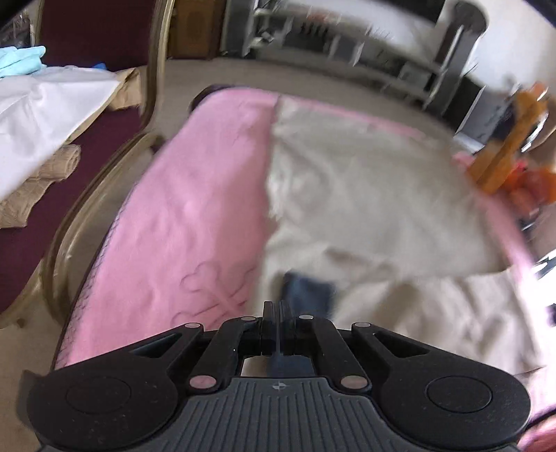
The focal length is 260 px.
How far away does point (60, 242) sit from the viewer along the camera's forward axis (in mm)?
183

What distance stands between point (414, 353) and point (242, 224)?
0.207 metres

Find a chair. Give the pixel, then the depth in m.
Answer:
(104, 181), 0.238 m

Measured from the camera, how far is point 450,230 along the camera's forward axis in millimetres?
308

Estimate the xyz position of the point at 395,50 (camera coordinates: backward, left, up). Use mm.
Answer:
(-1591, -986, 1671)

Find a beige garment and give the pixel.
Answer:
(365,195)

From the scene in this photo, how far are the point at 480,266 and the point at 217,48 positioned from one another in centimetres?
234.4

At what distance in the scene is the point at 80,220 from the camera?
204 millimetres

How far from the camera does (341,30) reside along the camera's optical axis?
1.507 meters

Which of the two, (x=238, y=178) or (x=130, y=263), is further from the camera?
(x=238, y=178)

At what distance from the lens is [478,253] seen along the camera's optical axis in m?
0.292

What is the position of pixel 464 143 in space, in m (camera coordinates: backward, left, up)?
(-1.667, -1.566, 0.870)

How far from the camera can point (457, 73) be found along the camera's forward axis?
1.496m

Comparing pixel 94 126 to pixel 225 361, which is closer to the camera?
pixel 225 361

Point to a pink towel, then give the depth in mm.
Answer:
(195, 216), 250 mm

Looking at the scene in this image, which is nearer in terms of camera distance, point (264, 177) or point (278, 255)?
point (278, 255)

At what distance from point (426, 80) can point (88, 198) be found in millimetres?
2493

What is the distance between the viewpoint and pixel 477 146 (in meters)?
1.729

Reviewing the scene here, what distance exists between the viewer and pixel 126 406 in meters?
0.045

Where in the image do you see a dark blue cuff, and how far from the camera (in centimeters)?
(308, 290), 20.5 centimeters

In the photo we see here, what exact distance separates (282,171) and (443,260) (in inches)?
8.91
